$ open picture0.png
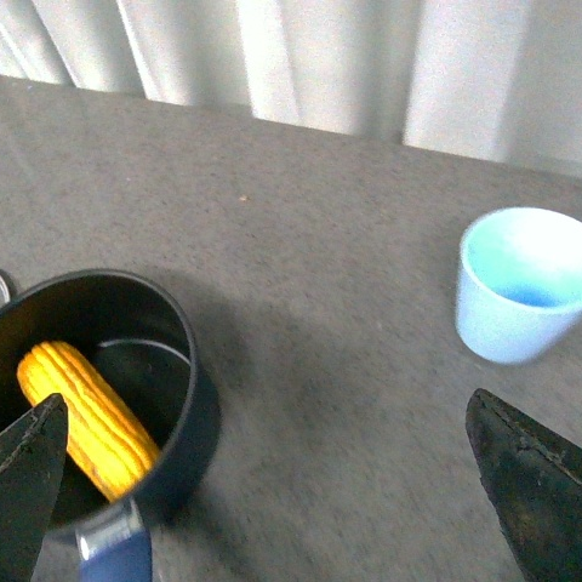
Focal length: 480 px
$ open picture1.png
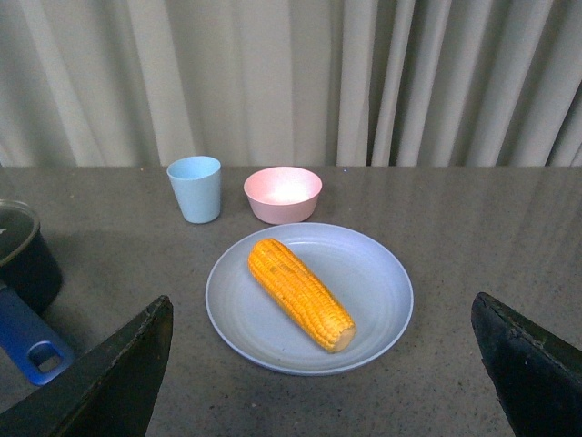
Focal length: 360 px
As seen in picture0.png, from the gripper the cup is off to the right.
